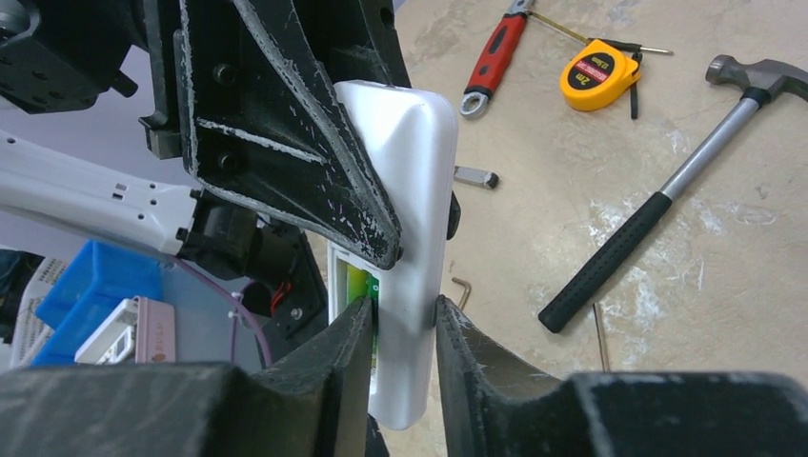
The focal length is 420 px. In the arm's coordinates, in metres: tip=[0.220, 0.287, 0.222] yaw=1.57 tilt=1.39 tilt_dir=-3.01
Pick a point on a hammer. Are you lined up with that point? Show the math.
Hammer: pixel (767, 78)
Going straight down, the gripper lands at: (406, 307)
Gap right in the image ~ 0.175 m
Gap up in the image ~ 0.181 m
Image right, in the arm's axes = (cos(yaw), sin(yaw)) = (cos(1.57), sin(1.57)) = (0.001, 1.000)
Image up, in the arm's axes = (-sin(yaw), cos(yaw)) = (-1.000, 0.001)
Move = gap right * image right + gap up * image up = 0.175 * (0.001, 1.000) + 0.181 * (-1.000, 0.001) = (-0.181, 0.175) m
Target = tip + move = (0.220, 0.287) + (-0.181, 0.175) = (0.039, 0.462) m
Distance to move = sqrt((-0.181)**2 + 0.175**2) = 0.252 m
Lined up (within 0.02 m)? 0.252 >= 0.02, so no
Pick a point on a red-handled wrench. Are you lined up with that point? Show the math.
Red-handled wrench: pixel (503, 42)
Going straight down, the gripper lands at: (406, 307)
Gap right in the image ~ 0.004 m
Gap up in the image ~ 0.357 m
Image right, in the arm's axes = (cos(yaw), sin(yaw)) = (cos(1.57), sin(1.57)) = (0.001, 1.000)
Image up, in the arm's axes = (-sin(yaw), cos(yaw)) = (-1.000, 0.001)
Move = gap right * image right + gap up * image up = 0.004 * (0.001, 1.000) + 0.357 * (-1.000, 0.001) = (-0.357, 0.004) m
Target = tip + move = (0.220, 0.287) + (-0.357, 0.004) = (-0.137, 0.291) m
Distance to move = sqrt((-0.357)**2 + 0.004**2) = 0.357 m
Lined up (within 0.02 m)? 0.357 >= 0.02, so no
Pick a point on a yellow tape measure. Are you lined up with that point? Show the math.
Yellow tape measure: pixel (601, 71)
Going straight down, the gripper lands at: (406, 307)
Gap right in the image ~ 0.083 m
Gap up in the image ~ 0.250 m
Image right, in the arm's axes = (cos(yaw), sin(yaw)) = (cos(1.57), sin(1.57)) = (0.001, 1.000)
Image up, in the arm's axes = (-sin(yaw), cos(yaw)) = (-1.000, 0.001)
Move = gap right * image right + gap up * image up = 0.083 * (0.001, 1.000) + 0.250 * (-1.000, 0.001) = (-0.250, 0.083) m
Target = tip + move = (0.220, 0.287) + (-0.250, 0.083) = (-0.030, 0.370) m
Distance to move = sqrt((-0.250)**2 + 0.083**2) = 0.263 m
Lined up (within 0.02 m)? 0.263 >= 0.02, so no
